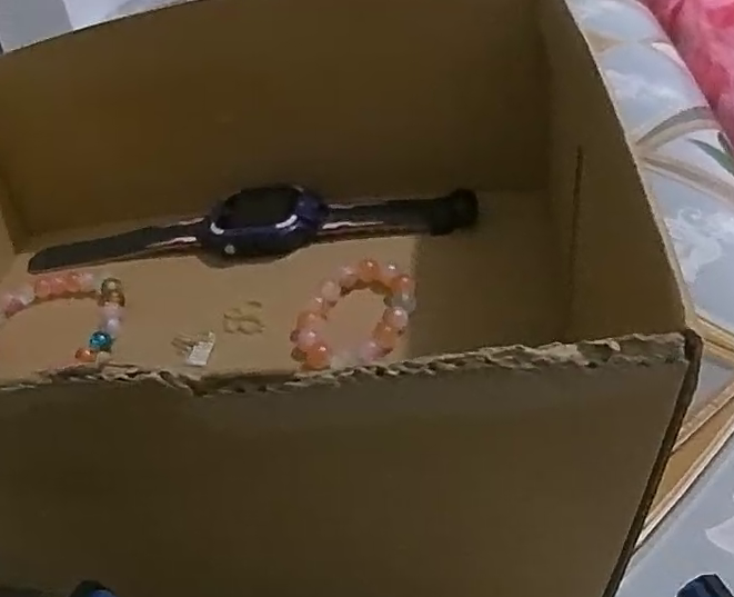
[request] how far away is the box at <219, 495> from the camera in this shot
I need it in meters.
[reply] 0.128 m.
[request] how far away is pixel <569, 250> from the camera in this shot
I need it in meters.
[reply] 0.239 m.
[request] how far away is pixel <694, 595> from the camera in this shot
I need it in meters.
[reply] 0.090 m.
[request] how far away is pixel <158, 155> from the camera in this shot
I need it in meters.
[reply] 0.326 m.
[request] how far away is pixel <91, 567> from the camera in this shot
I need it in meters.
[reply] 0.168 m.
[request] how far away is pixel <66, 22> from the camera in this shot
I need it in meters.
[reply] 1.766 m.
